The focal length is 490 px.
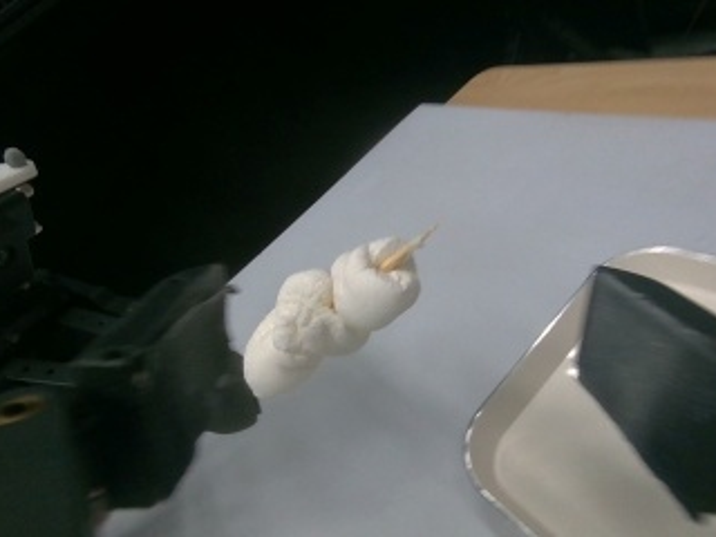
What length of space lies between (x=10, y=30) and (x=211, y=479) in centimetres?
89.2

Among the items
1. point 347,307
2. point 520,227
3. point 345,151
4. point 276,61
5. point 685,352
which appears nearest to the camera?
point 685,352

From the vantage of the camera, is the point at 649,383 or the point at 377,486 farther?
the point at 377,486

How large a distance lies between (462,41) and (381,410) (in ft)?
3.97

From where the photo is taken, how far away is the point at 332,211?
1.634 feet

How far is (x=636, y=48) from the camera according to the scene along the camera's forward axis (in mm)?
1263

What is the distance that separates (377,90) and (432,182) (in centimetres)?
81.0

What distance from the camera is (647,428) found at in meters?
0.08

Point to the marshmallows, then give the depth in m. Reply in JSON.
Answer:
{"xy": [330, 312], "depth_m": 0.123}

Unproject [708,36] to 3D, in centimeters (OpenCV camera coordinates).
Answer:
(85.0, -56.3, 117.6)

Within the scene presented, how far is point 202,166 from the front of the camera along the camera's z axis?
1.02 meters

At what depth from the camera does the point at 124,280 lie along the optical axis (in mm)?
1027

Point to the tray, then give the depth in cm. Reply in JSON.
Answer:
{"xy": [540, 446], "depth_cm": 22.4}

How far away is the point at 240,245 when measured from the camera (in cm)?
111.3

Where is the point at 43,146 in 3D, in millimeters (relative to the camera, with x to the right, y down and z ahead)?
(-580, -226, 888)

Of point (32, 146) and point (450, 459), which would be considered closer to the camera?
point (450, 459)

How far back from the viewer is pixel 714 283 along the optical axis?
22.5 cm

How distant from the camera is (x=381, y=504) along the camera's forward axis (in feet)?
0.81

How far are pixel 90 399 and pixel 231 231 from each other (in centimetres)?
106.2
